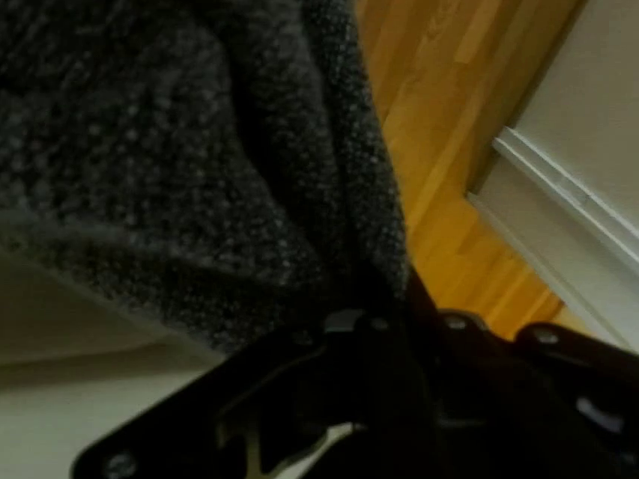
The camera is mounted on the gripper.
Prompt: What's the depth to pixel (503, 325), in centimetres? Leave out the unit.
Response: 242.9

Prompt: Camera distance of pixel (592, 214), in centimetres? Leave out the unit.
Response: 137.2

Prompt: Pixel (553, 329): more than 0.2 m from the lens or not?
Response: no

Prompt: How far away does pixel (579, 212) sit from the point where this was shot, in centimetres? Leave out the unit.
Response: 138.6

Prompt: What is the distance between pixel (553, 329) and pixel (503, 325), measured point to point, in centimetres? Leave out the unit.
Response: 244.7

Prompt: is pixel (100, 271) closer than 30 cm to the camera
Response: yes

